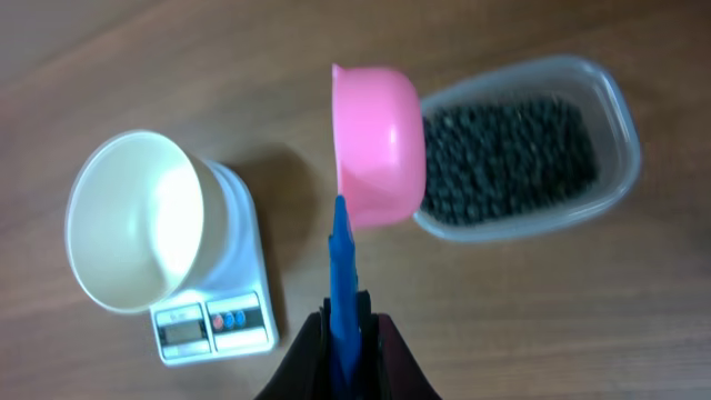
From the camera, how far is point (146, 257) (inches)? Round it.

16

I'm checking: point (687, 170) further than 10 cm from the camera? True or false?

true

